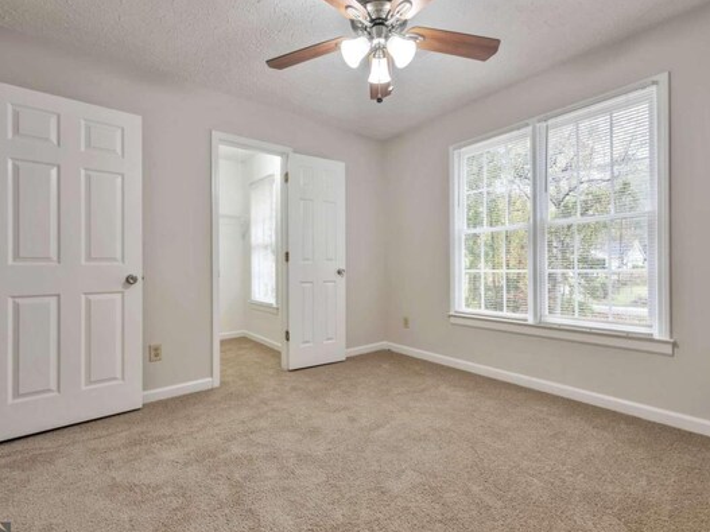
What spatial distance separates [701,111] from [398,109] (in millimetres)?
2164

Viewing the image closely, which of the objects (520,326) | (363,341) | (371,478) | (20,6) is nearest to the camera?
(371,478)

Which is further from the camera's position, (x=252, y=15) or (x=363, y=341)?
(x=363, y=341)

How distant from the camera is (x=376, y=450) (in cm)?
205

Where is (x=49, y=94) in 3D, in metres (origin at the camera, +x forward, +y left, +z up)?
(2.29, 1.85, 1.04)

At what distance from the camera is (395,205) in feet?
14.1

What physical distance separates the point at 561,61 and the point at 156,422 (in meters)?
3.72

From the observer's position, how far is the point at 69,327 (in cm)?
235

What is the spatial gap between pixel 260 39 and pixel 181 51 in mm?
586

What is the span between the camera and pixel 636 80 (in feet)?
7.93

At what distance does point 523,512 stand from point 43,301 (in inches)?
109

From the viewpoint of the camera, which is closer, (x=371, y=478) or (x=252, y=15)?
(x=371, y=478)

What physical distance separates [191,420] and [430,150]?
10.4ft

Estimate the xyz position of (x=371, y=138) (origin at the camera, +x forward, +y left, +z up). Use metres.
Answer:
(4.27, -0.18, 1.45)

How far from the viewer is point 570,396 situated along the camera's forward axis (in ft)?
9.01

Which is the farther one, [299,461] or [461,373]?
[461,373]

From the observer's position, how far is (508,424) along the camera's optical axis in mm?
2345

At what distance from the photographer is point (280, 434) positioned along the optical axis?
225 centimetres

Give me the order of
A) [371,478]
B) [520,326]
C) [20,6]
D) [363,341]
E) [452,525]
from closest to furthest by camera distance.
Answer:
[452,525]
[371,478]
[20,6]
[520,326]
[363,341]

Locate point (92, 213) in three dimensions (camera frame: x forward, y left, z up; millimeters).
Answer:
(2434, 1691, 339)

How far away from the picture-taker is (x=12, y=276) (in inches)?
85.5

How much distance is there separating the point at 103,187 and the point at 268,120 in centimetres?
153

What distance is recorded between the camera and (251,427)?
2.34 metres
